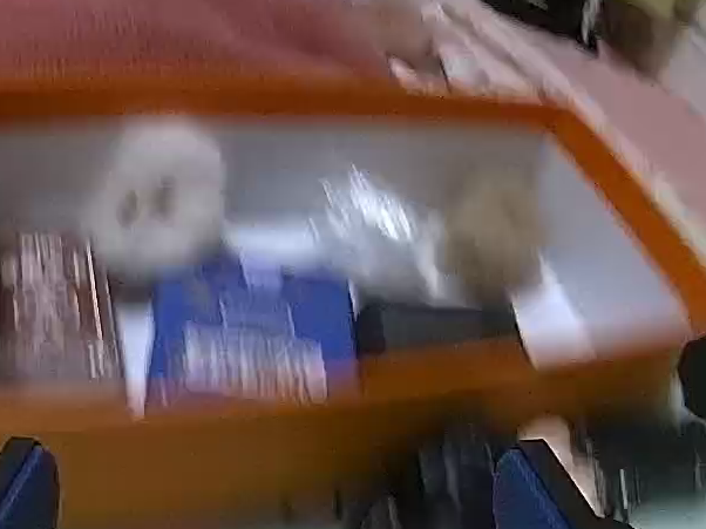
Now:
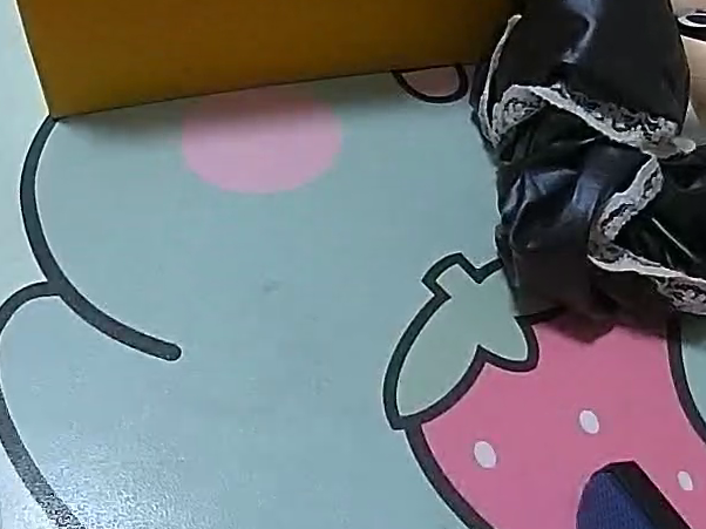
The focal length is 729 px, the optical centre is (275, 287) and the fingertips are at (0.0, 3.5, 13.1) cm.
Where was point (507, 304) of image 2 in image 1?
out of view
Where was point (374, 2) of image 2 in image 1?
[273, 466]
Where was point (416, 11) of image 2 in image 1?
[307, 466]
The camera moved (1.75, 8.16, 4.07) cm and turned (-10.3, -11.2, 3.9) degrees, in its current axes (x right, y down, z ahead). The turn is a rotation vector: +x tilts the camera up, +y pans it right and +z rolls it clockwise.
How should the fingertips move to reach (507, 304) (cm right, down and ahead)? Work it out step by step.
Same point in image 1: out of view, so can't triangulate
Estimated depth ~ 14.3 cm
Right of the camera ~ 4.7 cm
Down from the camera ~ 0.3 cm
From the fingertips = (right, down, depth) - fingertips = (4.7, 0.3, 14.3) - (0.0, 3.5, 13.1) = (4.7, -3.2, 1.2) cm
Between the fingers? no
